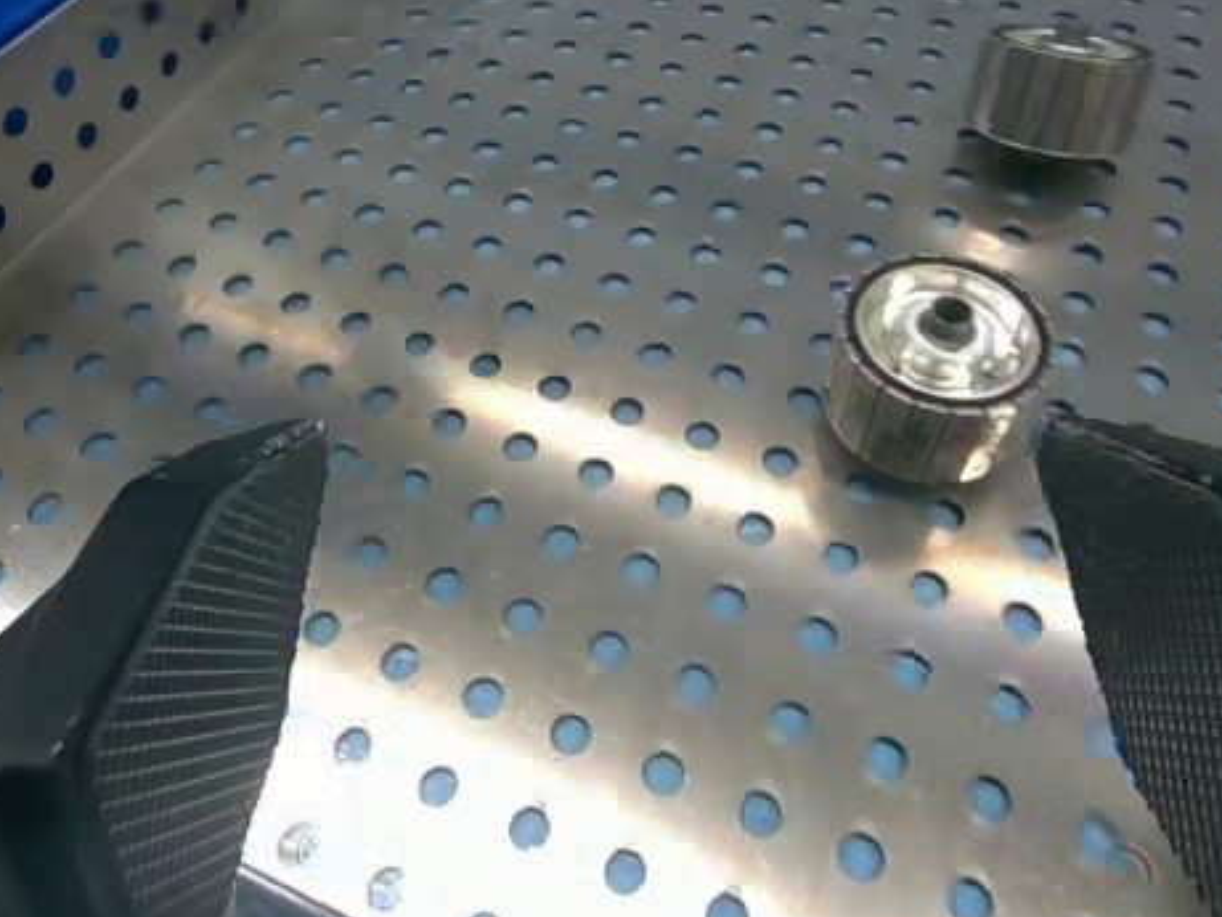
(1) Hey, how wide's the metal roller seen at column 942, row 340?
Solution: 0.034 m.
